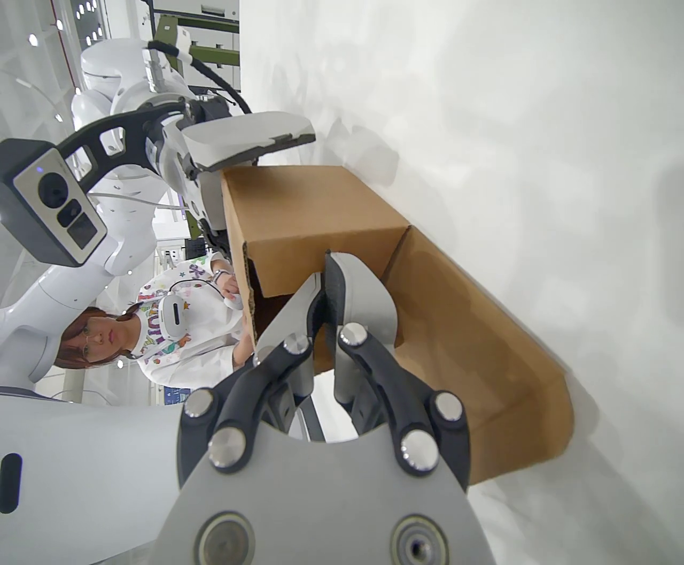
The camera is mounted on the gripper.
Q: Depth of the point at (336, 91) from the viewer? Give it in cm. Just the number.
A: 16.5
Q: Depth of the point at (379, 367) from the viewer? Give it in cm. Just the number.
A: 7.3
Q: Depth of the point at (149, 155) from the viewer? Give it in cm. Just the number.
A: 19.3
